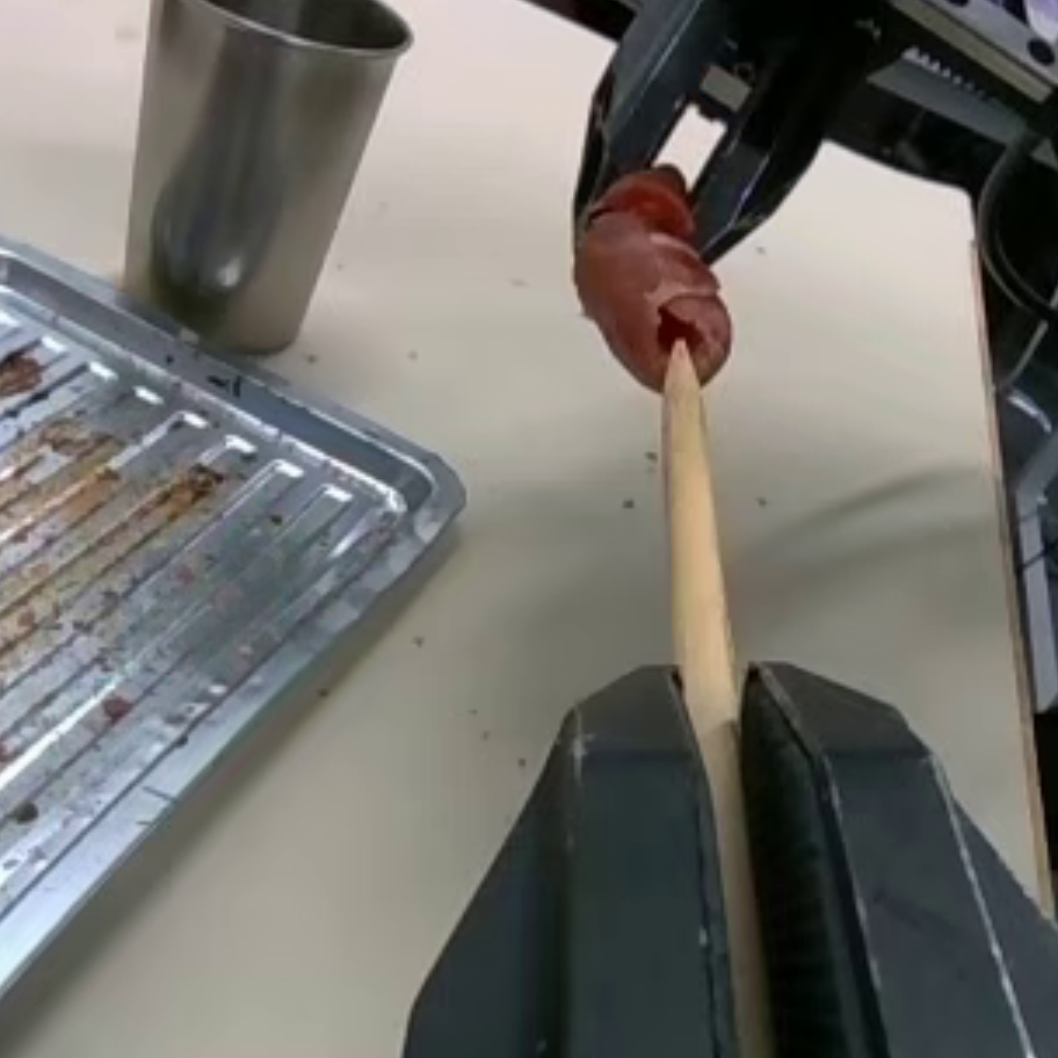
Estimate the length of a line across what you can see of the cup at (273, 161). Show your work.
True size ≈ 5.1 cm
Edge pixels: (141, 110), (349, 190)
Apparent size = √((349 - 141)² + (190 - 110)²) = 223 px
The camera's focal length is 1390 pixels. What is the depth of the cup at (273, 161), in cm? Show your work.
Depth = focal length · true size / apparent size = 1390 · 5.1 / 223 = 31.8 cm
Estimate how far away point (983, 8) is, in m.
0.26
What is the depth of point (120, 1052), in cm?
20.1
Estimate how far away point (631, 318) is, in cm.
19.1
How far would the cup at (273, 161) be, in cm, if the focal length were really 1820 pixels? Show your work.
Depth = focal length · true size / apparent size = 1820 · 5.1 / 223 = 41.6 cm
